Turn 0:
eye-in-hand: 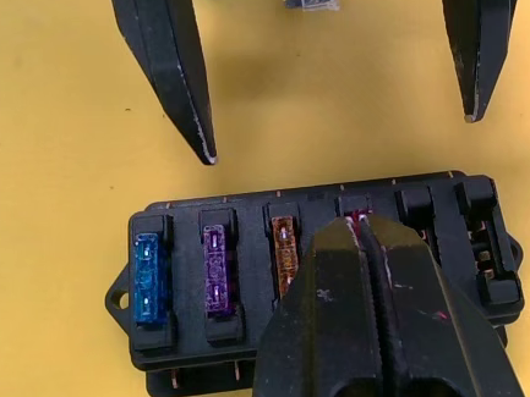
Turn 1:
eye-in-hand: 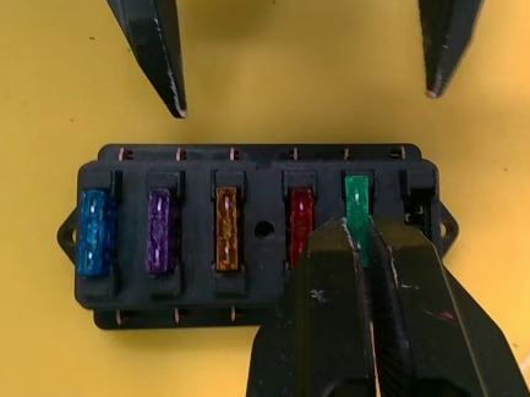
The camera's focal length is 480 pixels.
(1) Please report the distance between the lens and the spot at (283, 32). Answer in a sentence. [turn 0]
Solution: The spot at (283, 32) is at a depth of 15.9 cm.
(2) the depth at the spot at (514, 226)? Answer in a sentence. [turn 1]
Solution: The depth of the spot at (514, 226) is 14.4 cm.
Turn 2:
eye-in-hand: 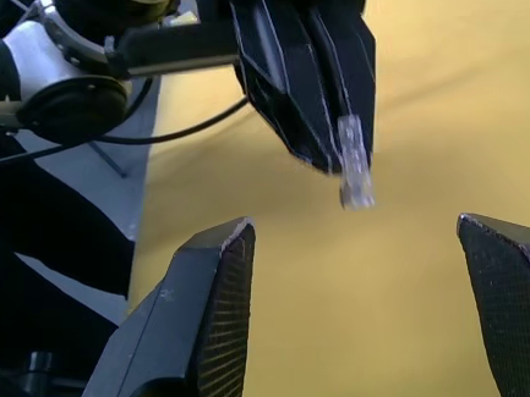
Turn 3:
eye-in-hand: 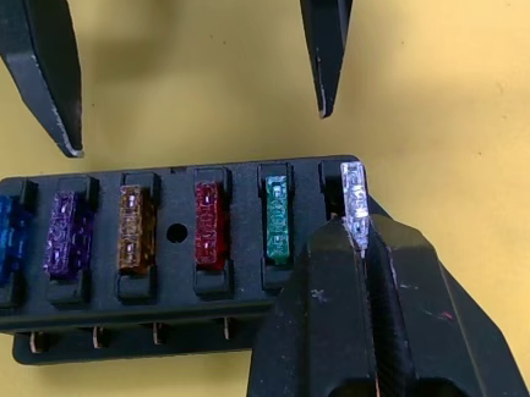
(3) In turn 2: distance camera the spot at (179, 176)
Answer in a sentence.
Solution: The distance between the camera and the spot at (179, 176) comes out to 39.1 cm.
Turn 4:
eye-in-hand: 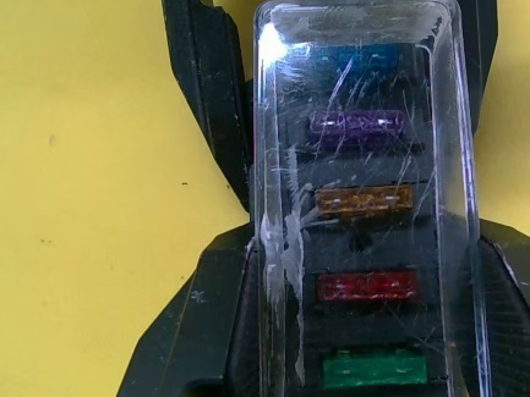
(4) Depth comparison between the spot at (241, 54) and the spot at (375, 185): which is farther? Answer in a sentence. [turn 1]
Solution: Comparing the spot at (375, 185) and the spot at (241, 54), the more distant object is the spot at (241, 54).
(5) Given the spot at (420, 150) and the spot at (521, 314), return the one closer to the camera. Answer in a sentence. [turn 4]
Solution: Of the spot at (420, 150) and the spot at (521, 314), the shallower in depth is the spot at (521, 314).
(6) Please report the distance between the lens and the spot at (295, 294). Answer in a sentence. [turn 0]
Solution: The camera is separated from the spot at (295, 294) by 7.1 cm.
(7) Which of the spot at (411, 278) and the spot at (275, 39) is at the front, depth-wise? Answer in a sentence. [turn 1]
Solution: Between the spot at (411, 278) and the spot at (275, 39), the lens is nearest to the spot at (411, 278).
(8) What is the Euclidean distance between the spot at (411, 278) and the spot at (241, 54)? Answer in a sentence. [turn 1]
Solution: The distance from the spot at (411, 278) to the spot at (241, 54) is 10.3 cm.
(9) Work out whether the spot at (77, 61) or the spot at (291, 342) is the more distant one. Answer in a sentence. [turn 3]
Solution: Given the spot at (77, 61) and the spot at (291, 342), the farther one from the lens is the spot at (77, 61).
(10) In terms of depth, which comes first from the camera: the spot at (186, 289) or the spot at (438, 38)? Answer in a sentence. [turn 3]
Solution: The spot at (186, 289) and the spot at (438, 38) differ in depth, and the closer of them is the spot at (186, 289).
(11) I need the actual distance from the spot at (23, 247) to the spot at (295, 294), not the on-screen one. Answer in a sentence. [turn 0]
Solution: Going straight from the spot at (23, 247) to the spot at (295, 294) covers 10.2 cm.
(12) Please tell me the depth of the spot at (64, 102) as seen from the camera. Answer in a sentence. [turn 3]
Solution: Relative to the camera, the spot at (64, 102) sits at a depth of 14.1 cm.
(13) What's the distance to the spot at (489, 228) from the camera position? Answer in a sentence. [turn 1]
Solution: The spot at (489, 228) has a depth from the camera of 14.4 cm.
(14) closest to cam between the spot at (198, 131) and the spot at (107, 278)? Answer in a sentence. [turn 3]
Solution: From the camera's viewpoint, the closer of the spot at (198, 131) and the spot at (107, 278) is the spot at (107, 278).
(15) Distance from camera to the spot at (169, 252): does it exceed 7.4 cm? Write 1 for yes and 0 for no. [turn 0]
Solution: 1
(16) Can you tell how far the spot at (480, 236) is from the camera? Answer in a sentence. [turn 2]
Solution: Relative to the camera, the spot at (480, 236) sits at a depth of 8.9 cm.
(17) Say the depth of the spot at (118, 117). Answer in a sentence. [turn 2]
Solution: Relative to the camera, the spot at (118, 117) sits at a depth of 34.8 cm.
